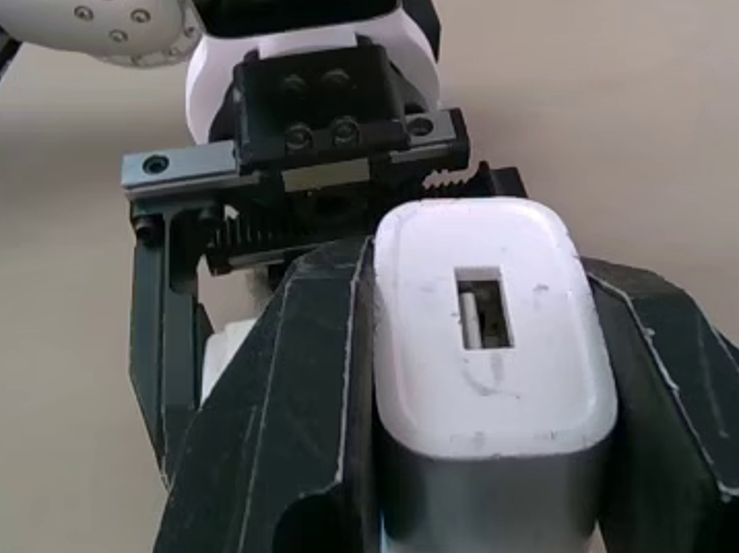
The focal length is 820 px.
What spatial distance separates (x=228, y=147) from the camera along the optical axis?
0.19m

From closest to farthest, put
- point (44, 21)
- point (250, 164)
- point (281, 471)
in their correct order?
point (281, 471)
point (250, 164)
point (44, 21)

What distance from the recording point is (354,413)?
0.06 metres

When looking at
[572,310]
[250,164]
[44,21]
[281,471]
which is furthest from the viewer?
[44,21]

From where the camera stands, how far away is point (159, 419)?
0.16 m

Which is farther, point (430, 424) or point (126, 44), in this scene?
point (126, 44)

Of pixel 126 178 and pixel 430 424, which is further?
pixel 126 178

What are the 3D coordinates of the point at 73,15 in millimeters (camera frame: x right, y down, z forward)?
(-96, -85, 264)

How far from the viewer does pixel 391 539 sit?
0.08 metres

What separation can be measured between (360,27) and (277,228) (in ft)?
0.17

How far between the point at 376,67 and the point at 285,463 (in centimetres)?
13.9

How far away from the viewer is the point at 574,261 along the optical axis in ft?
0.28

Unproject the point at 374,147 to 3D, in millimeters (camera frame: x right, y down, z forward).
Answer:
(1, -28, 175)

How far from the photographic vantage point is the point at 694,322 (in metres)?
0.07

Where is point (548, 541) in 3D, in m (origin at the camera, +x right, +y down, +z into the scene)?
(0.017, 0.025, 0.080)

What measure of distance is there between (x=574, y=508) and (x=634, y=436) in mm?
10

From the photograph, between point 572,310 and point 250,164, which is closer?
point 572,310

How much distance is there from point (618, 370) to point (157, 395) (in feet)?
0.34

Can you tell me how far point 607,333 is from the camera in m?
0.08

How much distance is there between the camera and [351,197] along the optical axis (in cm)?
19.3

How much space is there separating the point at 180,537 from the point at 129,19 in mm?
236

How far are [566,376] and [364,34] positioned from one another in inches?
5.38

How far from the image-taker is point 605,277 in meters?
0.09
